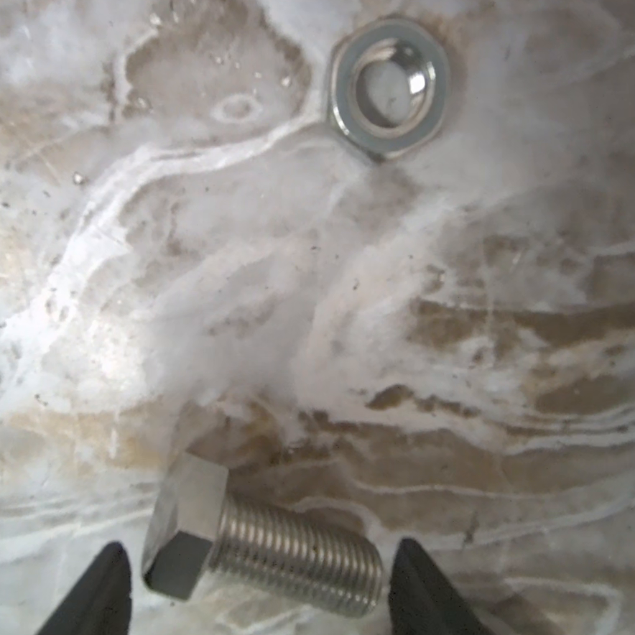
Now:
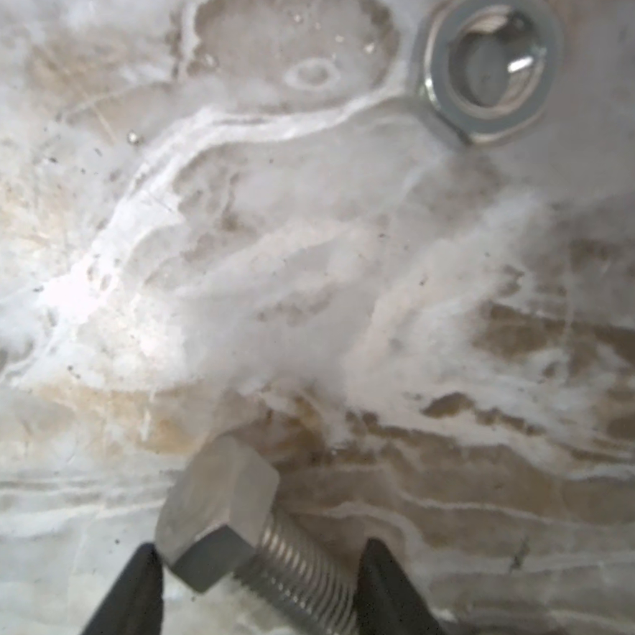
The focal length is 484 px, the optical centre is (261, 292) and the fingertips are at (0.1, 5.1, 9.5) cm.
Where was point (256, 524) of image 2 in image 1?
[212, 519]
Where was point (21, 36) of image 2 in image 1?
out of view
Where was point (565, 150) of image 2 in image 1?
[469, 158]
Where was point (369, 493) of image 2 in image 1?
[327, 486]
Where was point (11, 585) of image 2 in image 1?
out of view
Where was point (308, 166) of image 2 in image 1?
[241, 191]
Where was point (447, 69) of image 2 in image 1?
[353, 96]
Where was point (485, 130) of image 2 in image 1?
[391, 148]
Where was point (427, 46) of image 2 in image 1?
[332, 77]
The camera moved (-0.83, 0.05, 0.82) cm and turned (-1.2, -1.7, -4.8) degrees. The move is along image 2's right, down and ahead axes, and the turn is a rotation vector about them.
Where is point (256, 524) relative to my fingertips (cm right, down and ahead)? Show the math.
In image 1: (212, 519)
Lens distortion: small
Without the rotation = (212, 519) rotated by (1.2, 1.7, 4.8) degrees = (209, 502)
Shift in x = 209 - 256 = -47 px
Pixels from centre = 209 - 261 = -52 px
Depth = (focal length · move right - pixels from centre · move ahead) / shift = (484 · (-0.83) - (-52) · 0.82) / (-47) = (-401.72 - (-42.64)) / (-47) = -359.08 / (-47) = 7.6 cm
Right of the camera ≈ -0.1 cm
Down from the camera ≈ 3.4 cm
From the fingertips = (right, down, depth) - fingertips = (-0.1, 3.4, 7.6) - (0.1, 5.1, 9.5) = (-0.2, -1.7, -1.9) cm
Is that point where the fingertips would close? no
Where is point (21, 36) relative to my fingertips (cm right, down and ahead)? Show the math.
In image 1: out of view, so can't triangulate
Depth by eye ≈ 8.7 cm
Right of the camera ≈ -4.3 cm
Down from the camera ≈ -4.3 cm
From the fingertips = (right, down, depth) - fingertips = (-4.3, -4.3, 8.7) - (0.1, 5.1, 9.5) = (-4.4, -9.4, -0.8) cm
Is that point where the fingertips would close? no
